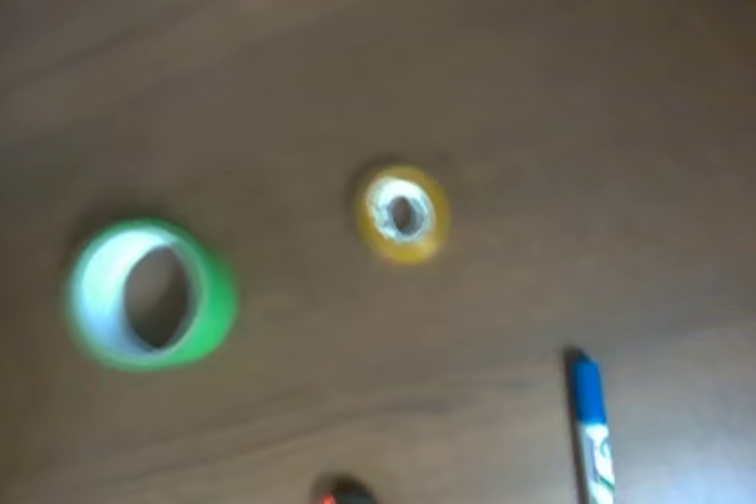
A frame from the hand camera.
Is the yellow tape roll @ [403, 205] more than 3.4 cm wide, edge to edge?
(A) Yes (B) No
A

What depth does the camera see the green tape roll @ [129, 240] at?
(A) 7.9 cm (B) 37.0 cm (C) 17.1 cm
B

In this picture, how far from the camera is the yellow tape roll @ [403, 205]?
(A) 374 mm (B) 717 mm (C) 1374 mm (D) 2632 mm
A

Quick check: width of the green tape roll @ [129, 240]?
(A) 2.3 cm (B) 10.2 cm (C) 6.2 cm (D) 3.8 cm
B

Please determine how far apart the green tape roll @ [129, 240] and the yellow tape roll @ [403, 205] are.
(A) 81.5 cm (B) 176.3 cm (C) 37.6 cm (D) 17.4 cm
D

